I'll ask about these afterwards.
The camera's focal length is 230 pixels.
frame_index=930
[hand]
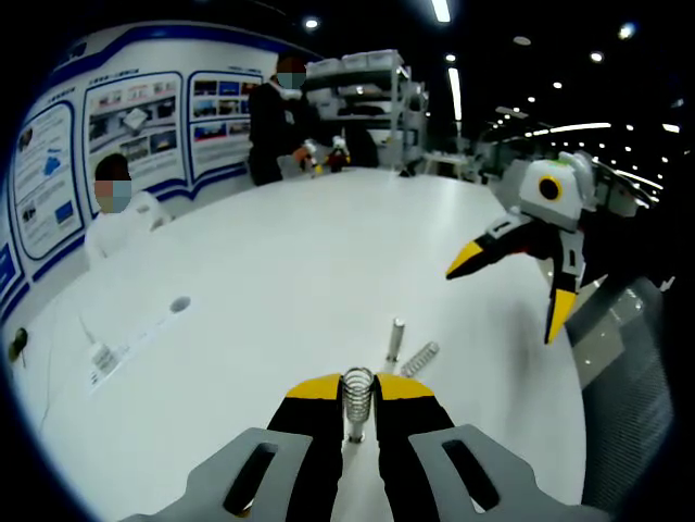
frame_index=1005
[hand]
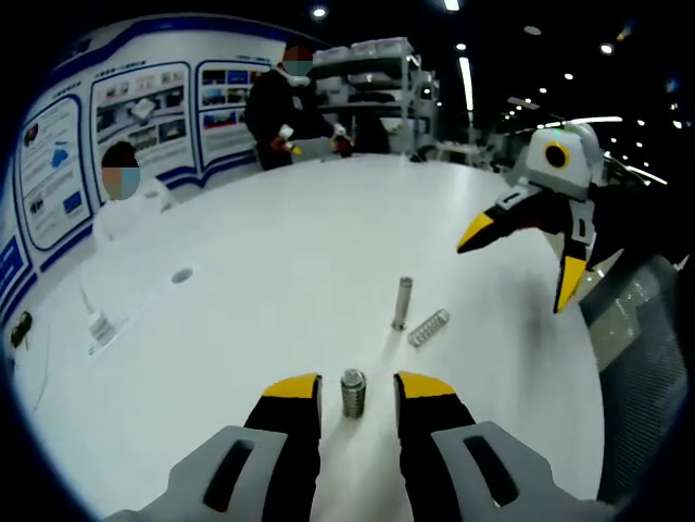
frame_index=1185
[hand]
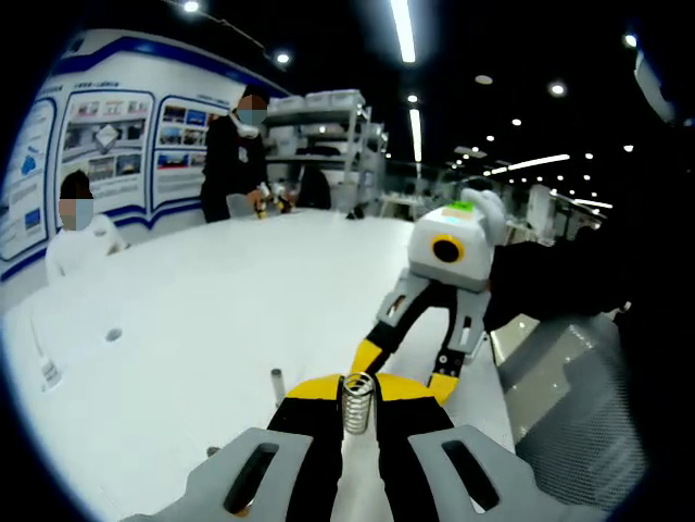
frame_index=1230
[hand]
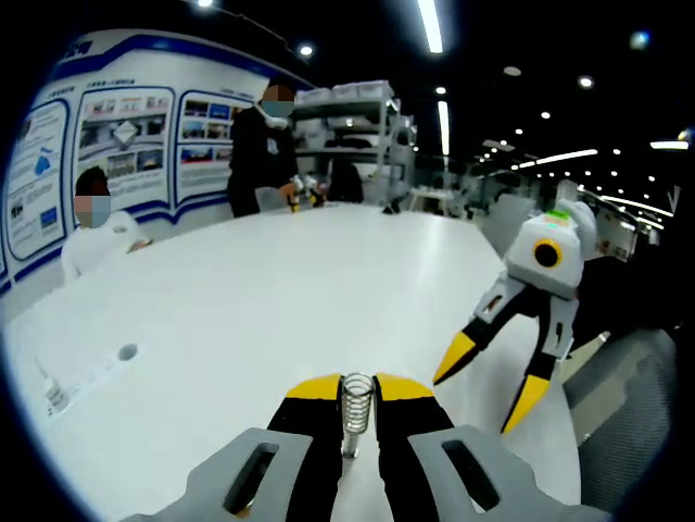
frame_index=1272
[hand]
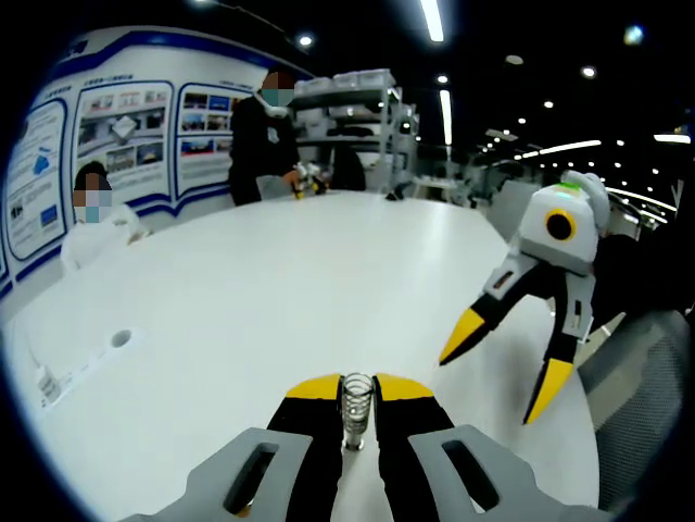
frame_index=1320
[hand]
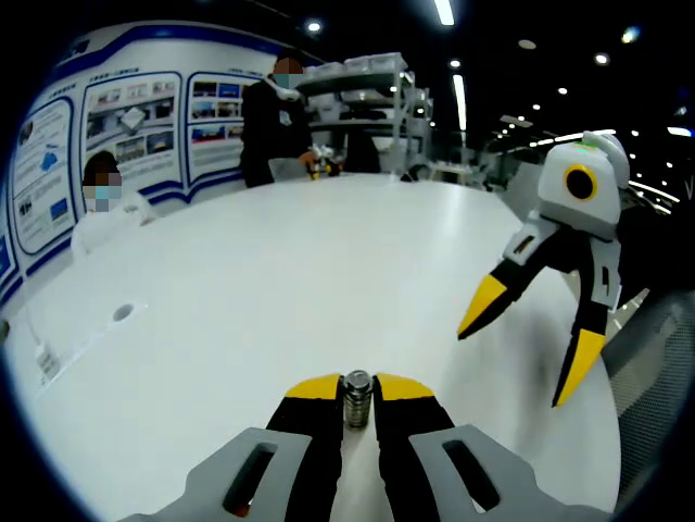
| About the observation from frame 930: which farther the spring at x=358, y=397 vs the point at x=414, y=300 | The point at x=414, y=300 |
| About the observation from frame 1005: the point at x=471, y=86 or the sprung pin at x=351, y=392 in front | The sprung pin at x=351, y=392 |
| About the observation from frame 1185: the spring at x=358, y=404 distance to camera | 104 millimeters |
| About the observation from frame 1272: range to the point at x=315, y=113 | 2488 millimeters |
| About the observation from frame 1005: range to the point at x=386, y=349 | 204 millimeters |
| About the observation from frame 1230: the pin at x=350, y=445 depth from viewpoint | 140 millimeters |
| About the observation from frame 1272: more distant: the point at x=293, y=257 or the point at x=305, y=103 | The point at x=305, y=103 |
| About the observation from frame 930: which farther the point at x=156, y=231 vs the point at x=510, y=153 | The point at x=510, y=153 |
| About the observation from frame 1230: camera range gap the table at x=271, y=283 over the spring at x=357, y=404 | 344 millimeters |
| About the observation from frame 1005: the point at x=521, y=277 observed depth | 292 millimeters |
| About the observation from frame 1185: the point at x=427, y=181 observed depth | 5313 millimeters |
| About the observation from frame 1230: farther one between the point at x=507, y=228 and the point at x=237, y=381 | The point at x=507, y=228 |
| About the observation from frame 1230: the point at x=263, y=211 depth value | 1239 millimeters |
